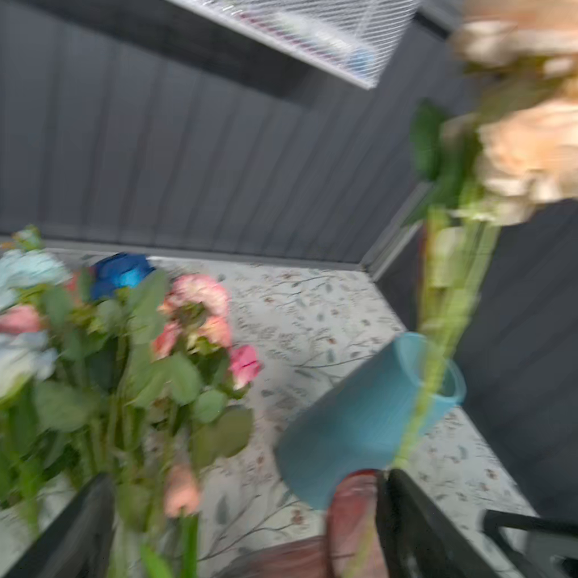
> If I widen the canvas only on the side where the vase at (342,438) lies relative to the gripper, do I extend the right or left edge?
Right
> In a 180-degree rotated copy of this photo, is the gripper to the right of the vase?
Yes
